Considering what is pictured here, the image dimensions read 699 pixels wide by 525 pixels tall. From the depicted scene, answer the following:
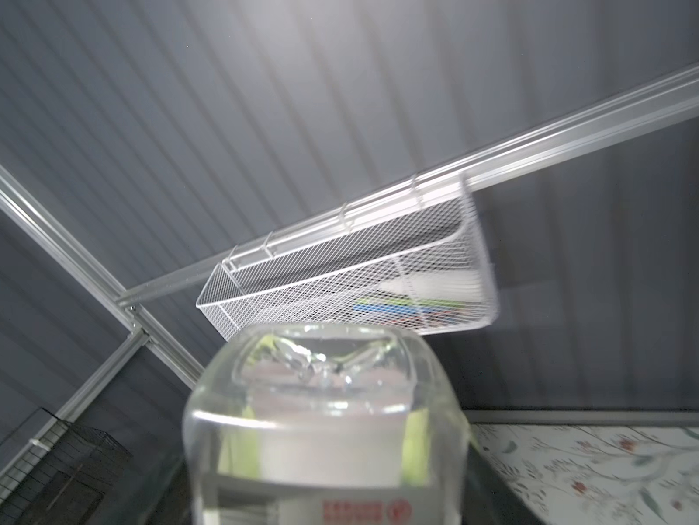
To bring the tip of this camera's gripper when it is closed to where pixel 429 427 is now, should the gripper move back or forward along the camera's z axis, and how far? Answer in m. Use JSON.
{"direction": "back", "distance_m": 0.026}

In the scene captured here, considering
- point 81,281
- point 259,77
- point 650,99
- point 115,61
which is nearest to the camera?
point 650,99

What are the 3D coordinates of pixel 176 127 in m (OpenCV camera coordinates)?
(-0.247, -0.178, 0.394)

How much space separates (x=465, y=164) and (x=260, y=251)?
31.4cm

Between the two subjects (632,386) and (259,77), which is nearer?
(259,77)

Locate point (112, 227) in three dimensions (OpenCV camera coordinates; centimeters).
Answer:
(-48.6, -6.6, 56.0)

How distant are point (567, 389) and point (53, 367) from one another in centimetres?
98.4

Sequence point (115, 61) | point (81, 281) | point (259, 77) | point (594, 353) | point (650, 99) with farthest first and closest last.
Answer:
point (81, 281) > point (594, 353) > point (115, 61) > point (259, 77) > point (650, 99)

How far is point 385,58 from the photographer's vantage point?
0.973 ft

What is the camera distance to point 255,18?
296mm

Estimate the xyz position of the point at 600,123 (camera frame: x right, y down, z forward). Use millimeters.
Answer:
(225, -118, 286)

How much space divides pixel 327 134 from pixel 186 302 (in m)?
0.521

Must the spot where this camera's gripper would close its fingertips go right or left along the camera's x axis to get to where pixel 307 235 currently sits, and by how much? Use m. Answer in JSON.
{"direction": "left", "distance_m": 0.055}

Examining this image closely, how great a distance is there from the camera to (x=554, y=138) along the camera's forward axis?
0.299m

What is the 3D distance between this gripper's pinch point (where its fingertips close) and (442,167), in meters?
0.314

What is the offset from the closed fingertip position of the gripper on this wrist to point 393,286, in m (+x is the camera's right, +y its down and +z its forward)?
(0.064, -0.019, 0.290)

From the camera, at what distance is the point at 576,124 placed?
0.291 m

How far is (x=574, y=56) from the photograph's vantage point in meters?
0.271

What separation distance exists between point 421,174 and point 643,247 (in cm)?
25.6

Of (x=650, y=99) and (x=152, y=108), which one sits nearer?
(x=650, y=99)

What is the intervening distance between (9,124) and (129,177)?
24.1 centimetres

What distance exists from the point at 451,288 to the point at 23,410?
80.0 centimetres

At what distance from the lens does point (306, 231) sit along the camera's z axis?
1.391 ft

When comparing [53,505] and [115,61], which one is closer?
[115,61]

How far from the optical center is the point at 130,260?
61.4 centimetres

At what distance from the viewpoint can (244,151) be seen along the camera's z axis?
391 millimetres

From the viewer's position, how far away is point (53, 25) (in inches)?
13.53
